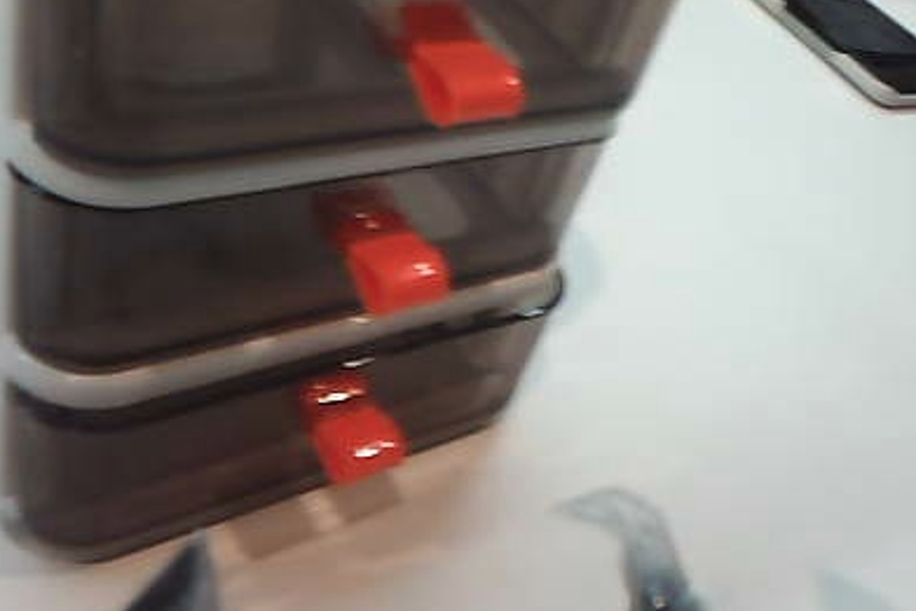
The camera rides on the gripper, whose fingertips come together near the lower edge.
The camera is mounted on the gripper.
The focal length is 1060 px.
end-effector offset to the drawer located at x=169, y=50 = 1.9 inches left, 0.5 inches up, 3.6 inches forward
